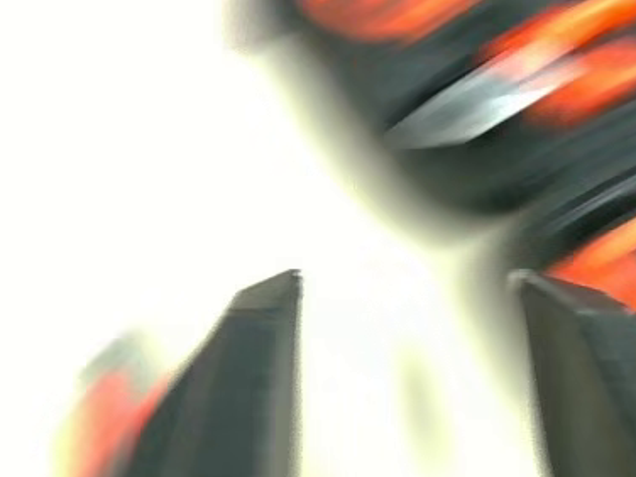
### Estimate depth: the point at 202,19. Report lengths in centimetres. Roughly is fine. Write numbers in words.
twenty-four centimetres

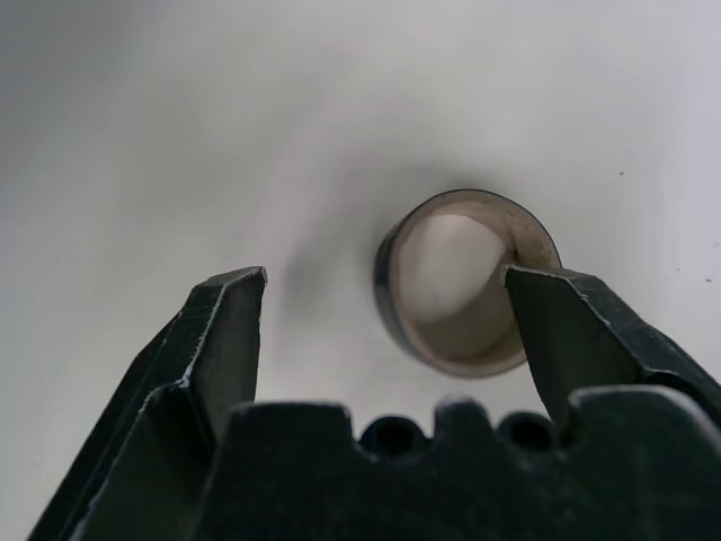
### Estimate depth: the point at 347,168. Report lengths in centimetres. Roughly is fine. Write numbers in words.
twelve centimetres

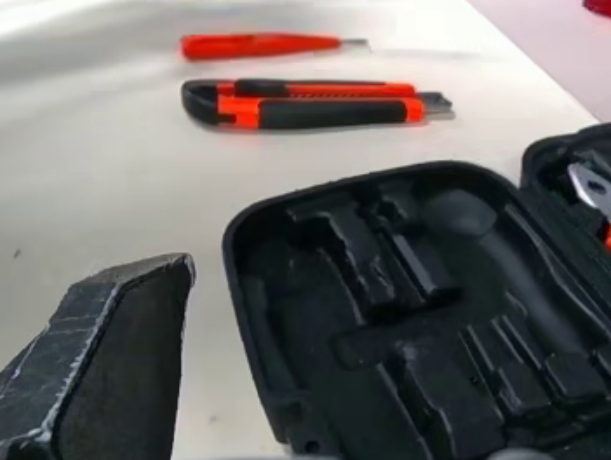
### Estimate depth: the point at 427,164. Report lengths in centimetres. Roughly is fine. Write numbers in words.
thirty-three centimetres

